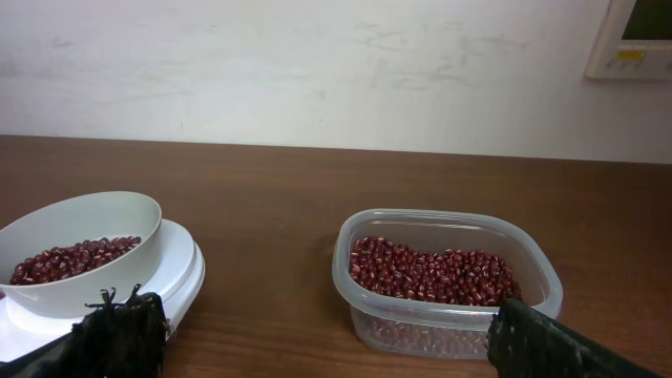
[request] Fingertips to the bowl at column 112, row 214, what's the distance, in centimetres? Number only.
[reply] 30.4
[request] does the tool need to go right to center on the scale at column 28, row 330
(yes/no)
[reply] no
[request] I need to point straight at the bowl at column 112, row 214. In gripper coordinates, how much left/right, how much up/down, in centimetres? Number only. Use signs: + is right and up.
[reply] -20.8, -8.3
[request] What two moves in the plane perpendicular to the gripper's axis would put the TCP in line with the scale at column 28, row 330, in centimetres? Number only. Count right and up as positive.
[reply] -22.2, -12.5
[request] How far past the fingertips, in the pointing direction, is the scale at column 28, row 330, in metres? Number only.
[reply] 0.108
